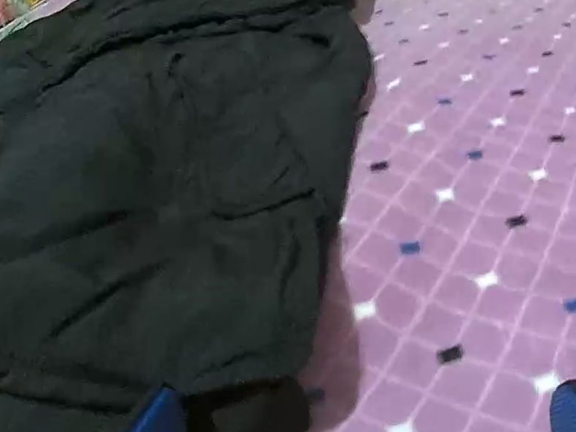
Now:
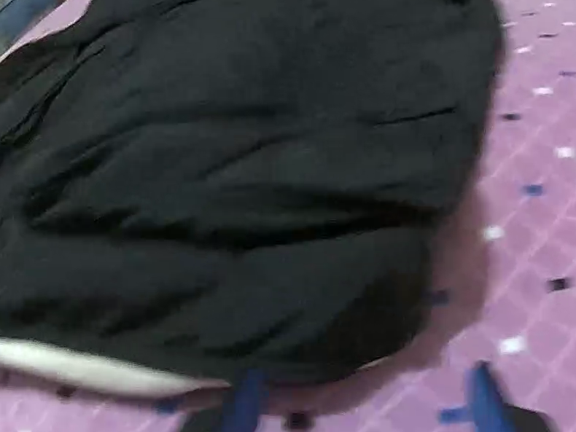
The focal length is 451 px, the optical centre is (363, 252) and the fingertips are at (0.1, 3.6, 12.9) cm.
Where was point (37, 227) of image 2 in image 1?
out of view
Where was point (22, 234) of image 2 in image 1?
out of view
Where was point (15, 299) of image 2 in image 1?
out of view
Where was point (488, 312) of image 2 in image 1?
[368, 404]
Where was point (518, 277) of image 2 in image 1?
[400, 356]
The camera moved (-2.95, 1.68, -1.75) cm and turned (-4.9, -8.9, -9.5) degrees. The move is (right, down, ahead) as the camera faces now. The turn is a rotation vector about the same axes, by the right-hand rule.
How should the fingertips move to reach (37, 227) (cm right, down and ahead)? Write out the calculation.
In image 1: out of view, so can't triangulate
Depth ≈ 15.6 cm
Right of the camera ≈ -14.0 cm
Down from the camera ≈ -1.0 cm
Offset = (right, down, depth) - fingertips = (-14.0, -1.0, 15.6) - (0.1, 3.6, 12.9) = (-14.1, -4.6, 2.7) cm
Is that point where the fingertips would close? no
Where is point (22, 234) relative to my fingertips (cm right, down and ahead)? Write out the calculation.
In image 1: out of view, so can't triangulate
Depth ≈ 15.6 cm
Right of the camera ≈ -14.9 cm
Down from the camera ≈ -0.8 cm
Offset = (right, down, depth) - fingertips = (-14.9, -0.8, 15.6) - (0.1, 3.6, 12.9) = (-15.0, -4.4, 2.7) cm
Is that point where the fingertips would close? no
